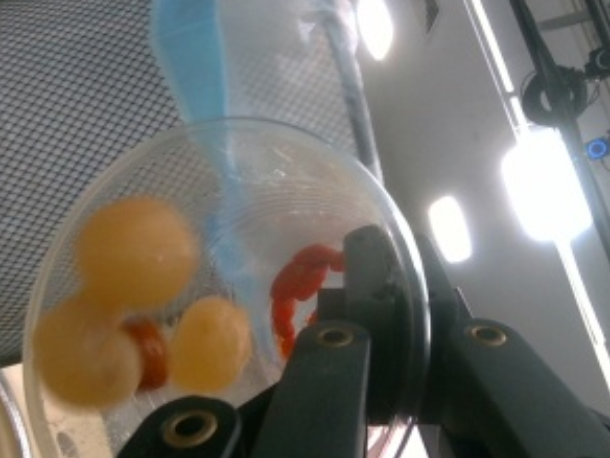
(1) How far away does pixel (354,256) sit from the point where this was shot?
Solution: About 92 millimetres
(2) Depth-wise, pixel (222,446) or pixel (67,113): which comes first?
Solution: Pixel (222,446)
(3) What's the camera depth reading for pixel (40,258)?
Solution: About 208 millimetres
